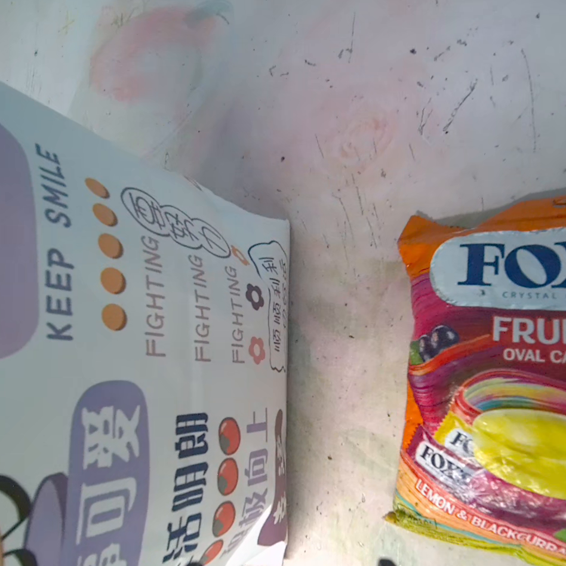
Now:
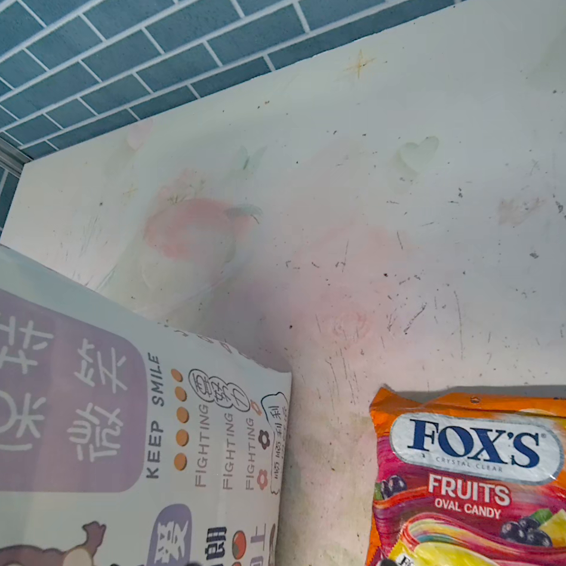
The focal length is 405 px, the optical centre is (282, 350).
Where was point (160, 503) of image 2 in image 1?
[83, 379]
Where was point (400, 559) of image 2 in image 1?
[452, 438]
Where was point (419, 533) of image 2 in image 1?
[480, 399]
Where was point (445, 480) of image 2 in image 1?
[518, 322]
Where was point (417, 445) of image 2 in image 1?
[472, 279]
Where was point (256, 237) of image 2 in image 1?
[229, 46]
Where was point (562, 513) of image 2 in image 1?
out of view
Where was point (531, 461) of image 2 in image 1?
out of view
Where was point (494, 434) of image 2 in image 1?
out of view
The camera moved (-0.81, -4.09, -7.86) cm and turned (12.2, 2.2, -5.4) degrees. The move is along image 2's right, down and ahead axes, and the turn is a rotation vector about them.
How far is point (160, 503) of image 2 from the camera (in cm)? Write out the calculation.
Match in image 1: (83, 379)
Lens distortion: small, but non-square pixels can throw off triangulation
Estimated depth ≈ 19.4 cm
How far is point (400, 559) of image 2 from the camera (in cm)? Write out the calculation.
Match in image 1: (452, 438)
Lens distortion: small, but non-square pixels can throw off triangulation
Estimated depth ≈ 24.7 cm
